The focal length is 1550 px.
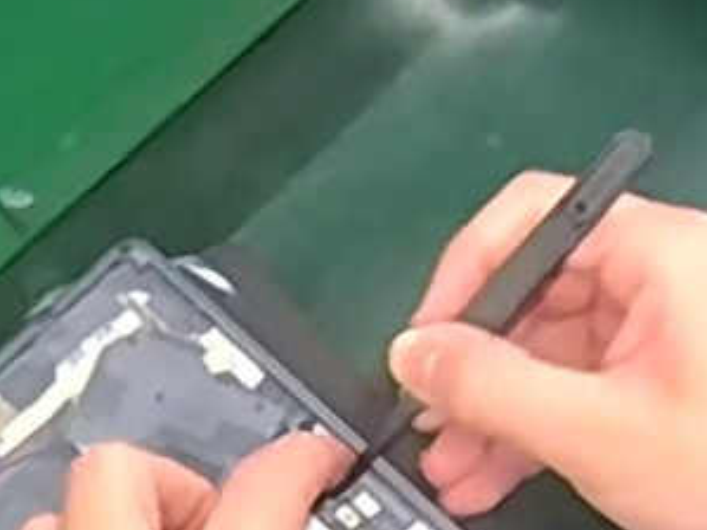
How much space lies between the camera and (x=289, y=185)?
440mm

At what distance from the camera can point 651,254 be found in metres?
0.349

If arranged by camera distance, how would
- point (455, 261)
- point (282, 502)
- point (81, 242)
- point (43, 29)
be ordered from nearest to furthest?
point (282, 502), point (455, 261), point (81, 242), point (43, 29)

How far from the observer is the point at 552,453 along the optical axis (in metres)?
0.342

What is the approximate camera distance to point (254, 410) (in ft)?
1.258

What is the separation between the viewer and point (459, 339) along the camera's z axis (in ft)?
1.171

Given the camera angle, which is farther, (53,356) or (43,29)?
(43,29)

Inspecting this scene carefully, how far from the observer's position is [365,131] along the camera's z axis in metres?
0.446

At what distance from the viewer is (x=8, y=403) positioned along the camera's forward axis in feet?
1.289

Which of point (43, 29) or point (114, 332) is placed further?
point (43, 29)

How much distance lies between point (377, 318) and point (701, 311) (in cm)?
11.1

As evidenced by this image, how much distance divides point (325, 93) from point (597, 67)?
0.082 metres

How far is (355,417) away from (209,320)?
0.149 ft

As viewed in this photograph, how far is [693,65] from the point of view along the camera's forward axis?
0.457 m

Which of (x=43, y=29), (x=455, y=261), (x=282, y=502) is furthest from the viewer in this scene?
(x=43, y=29)

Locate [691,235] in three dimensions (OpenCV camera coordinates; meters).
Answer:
(0.078, -0.007, 0.351)

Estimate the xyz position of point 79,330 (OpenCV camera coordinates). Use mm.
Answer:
(-69, 16, 399)

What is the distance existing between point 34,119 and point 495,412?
190 millimetres

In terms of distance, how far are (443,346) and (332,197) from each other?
0.305ft

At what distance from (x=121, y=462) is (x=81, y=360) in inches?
2.31

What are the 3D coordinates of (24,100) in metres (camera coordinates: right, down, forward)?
(-0.097, -0.049, 0.469)

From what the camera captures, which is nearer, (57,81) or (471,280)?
(471,280)

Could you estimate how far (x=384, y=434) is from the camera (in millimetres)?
386
